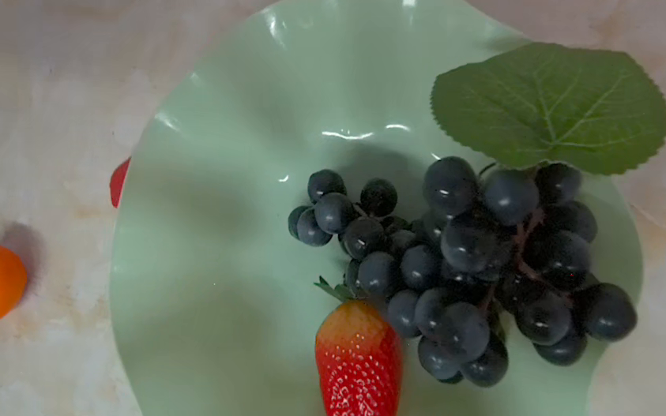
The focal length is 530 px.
Which of these two is further from the camera: the spot at [479, 102], the spot at [339, 376]? spot at [339, 376]
Depth estimate for the spot at [151, 35], please. Report lengths in millimetres. Number only. 350
Of the spot at [665, 33] and the spot at [60, 54], is the latter farther from the camera? Yes.
hey which is further back, the spot at [71, 333] or the spot at [349, 46] spot at [71, 333]
